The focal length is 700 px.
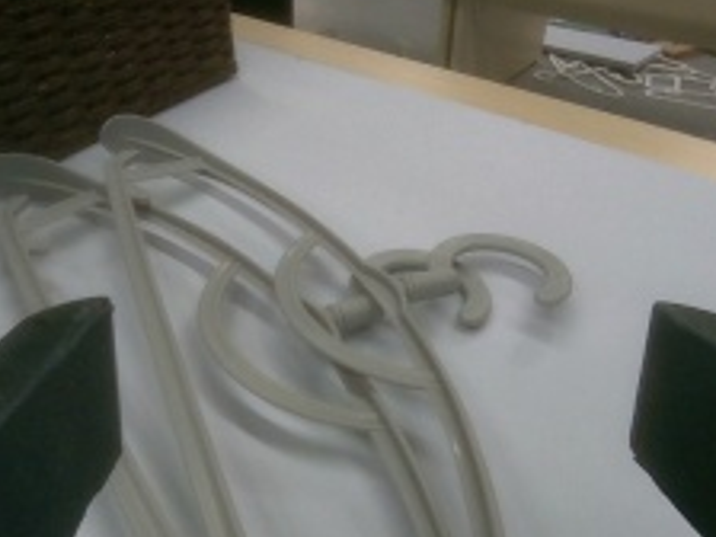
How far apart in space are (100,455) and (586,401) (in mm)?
226

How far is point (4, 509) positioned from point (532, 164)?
1.289 ft

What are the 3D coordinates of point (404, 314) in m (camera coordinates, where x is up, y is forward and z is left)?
(-0.020, 0.294, -0.019)

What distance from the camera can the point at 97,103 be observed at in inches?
17.12

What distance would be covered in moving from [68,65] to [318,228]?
0.641 feet

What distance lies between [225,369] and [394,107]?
0.907 ft

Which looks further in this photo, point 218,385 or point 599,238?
point 599,238

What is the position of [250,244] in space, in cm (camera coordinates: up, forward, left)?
(1.2, 35.7, 5.5)

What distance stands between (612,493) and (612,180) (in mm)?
219

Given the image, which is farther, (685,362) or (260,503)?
(260,503)

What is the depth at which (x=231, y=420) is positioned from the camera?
265 mm

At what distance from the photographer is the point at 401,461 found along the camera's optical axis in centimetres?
24.4

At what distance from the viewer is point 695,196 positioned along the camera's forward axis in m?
0.397

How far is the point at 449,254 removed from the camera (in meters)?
0.337

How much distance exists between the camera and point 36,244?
0.353 metres

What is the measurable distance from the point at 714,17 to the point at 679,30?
2.76 inches

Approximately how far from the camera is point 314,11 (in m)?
2.206

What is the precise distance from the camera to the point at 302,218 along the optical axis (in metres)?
0.355

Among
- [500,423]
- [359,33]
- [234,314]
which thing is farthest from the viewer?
[359,33]

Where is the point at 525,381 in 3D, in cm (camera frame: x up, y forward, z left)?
(-4.6, 28.6, -6.8)

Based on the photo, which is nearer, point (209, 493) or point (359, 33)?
point (209, 493)

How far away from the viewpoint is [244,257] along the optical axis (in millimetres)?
326

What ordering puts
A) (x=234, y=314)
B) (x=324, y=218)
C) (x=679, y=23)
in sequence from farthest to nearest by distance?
(x=679, y=23), (x=324, y=218), (x=234, y=314)
